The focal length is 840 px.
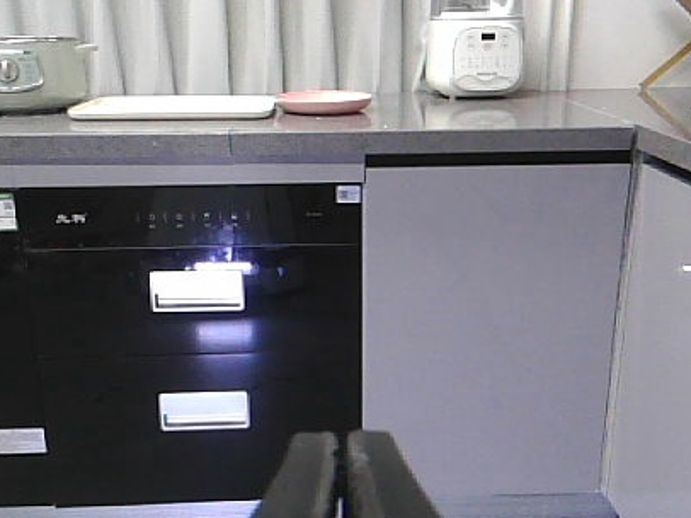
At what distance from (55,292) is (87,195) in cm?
18.4

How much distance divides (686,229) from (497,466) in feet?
1.900

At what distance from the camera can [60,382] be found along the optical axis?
1.498 metres

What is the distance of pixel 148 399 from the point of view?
4.981 ft

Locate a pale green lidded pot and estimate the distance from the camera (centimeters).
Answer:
[12,72], 161.4 centimeters

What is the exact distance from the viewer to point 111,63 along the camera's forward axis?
2.001m

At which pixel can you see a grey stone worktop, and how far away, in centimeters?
(480, 116), 159.7 centimeters

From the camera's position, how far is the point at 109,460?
5.092 ft

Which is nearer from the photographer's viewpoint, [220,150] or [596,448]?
[220,150]

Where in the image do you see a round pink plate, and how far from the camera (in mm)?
[324,101], 1614 mm

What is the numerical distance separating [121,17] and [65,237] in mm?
778

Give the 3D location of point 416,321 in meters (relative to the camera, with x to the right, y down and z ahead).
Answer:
(0.130, 0.115, 1.543)

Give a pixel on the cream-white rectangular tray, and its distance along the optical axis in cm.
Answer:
(171, 108), 167.8 cm

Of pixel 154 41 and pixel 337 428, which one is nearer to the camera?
pixel 337 428

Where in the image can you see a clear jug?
[480,29]

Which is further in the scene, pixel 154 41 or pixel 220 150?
pixel 154 41

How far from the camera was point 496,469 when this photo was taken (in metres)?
1.584

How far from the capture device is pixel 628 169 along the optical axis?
146.9cm

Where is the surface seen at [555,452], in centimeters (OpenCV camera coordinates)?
(39.7, 36.5, 158.6)

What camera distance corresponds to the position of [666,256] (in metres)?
1.351

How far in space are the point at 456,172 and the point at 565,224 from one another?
0.218 meters

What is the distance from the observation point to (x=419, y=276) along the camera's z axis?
151.7 cm
